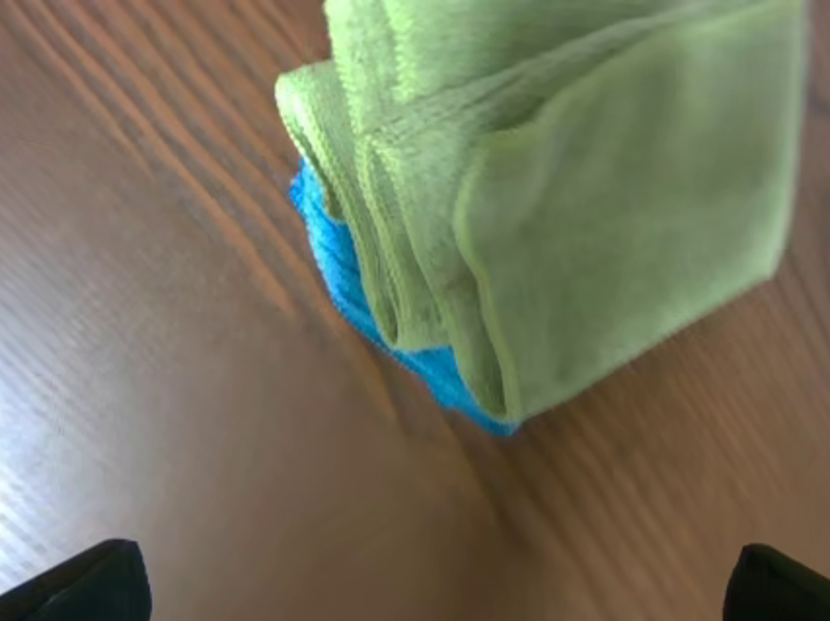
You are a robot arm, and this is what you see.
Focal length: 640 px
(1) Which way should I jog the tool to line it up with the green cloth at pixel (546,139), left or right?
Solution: right
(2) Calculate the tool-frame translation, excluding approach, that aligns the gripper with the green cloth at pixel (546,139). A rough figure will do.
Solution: 3 centimetres right; 5 centimetres up
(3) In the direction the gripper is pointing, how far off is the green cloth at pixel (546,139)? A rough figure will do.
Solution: 12 centimetres
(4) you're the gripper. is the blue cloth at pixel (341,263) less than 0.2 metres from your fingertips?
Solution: yes
